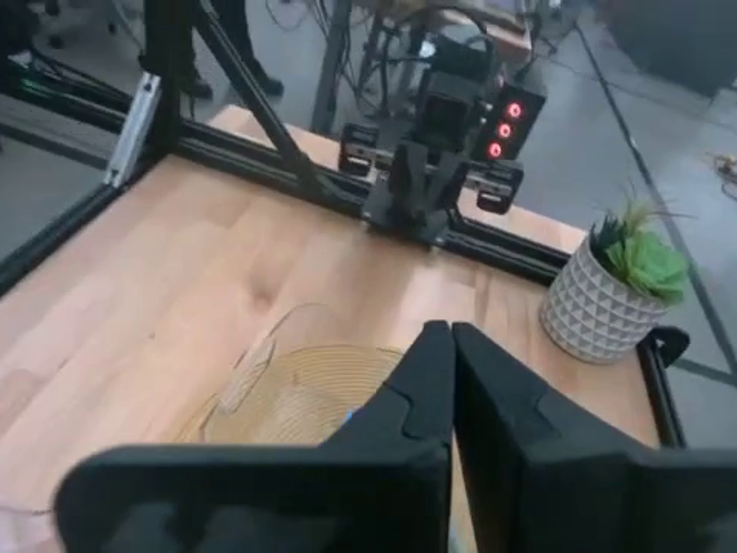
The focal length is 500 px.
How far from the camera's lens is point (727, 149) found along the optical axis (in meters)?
4.169

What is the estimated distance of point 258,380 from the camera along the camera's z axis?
491mm

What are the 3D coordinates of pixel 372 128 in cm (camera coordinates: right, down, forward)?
(0.5, -15.3, 51.1)

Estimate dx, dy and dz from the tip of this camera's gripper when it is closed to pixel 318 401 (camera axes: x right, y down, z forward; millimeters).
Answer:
(-65, 104, 381)

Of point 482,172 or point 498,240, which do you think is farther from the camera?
point 498,240

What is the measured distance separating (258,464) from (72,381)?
484 millimetres

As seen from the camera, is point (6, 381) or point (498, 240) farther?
point (498, 240)

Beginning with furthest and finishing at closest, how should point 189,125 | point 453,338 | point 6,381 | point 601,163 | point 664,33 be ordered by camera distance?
point 664,33, point 601,163, point 189,125, point 6,381, point 453,338

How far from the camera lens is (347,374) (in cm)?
52.0

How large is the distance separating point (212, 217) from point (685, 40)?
5.404 metres

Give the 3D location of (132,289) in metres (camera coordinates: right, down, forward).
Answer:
(-0.246, 0.014, 0.534)

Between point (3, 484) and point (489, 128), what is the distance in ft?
1.661

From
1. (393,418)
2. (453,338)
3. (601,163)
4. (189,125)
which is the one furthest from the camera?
(601,163)

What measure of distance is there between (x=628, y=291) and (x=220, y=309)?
454mm

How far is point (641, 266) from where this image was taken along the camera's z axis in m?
0.537

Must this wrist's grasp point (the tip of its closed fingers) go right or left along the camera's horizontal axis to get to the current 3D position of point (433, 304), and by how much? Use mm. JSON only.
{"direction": "right", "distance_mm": 67}

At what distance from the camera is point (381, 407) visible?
0.069 metres

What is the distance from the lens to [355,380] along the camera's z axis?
0.518m

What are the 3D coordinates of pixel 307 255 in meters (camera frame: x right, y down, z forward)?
(-0.076, -0.026, 0.636)

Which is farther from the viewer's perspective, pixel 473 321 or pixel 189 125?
pixel 189 125

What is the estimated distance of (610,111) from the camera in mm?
4108

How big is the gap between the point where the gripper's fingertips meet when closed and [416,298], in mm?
524

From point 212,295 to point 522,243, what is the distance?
459 millimetres

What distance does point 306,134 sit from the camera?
2.732 feet

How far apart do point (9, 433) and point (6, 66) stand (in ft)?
1.833

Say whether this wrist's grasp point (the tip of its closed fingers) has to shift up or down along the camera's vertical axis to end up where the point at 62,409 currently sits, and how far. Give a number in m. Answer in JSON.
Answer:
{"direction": "down", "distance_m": 0.093}

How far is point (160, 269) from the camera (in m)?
0.562
